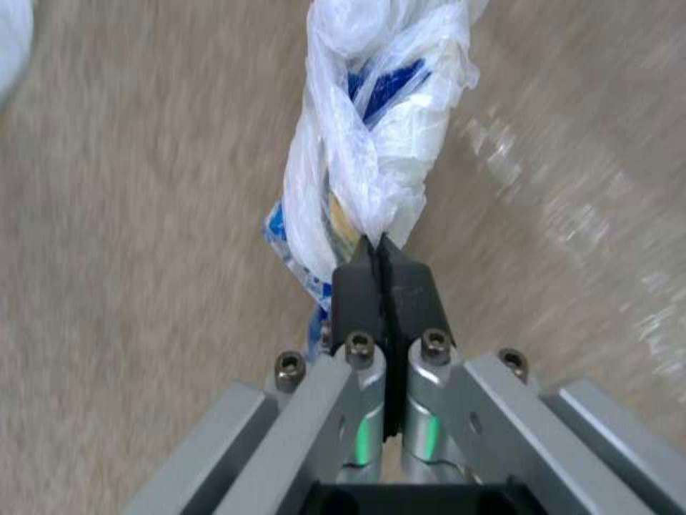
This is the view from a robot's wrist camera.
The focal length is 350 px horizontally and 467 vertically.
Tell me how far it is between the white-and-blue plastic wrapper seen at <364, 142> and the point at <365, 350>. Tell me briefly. Somewhere around 6.3 cm.
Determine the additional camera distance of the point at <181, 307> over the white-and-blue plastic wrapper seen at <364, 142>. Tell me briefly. 7.0 cm behind.
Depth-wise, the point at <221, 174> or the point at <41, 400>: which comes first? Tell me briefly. The closer one is the point at <221, 174>.
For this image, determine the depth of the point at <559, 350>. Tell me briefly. 14.9 cm, roughly.
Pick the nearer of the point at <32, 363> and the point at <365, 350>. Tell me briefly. That's the point at <365, 350>.
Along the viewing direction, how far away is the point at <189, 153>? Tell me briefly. 19.5 cm, roughly.
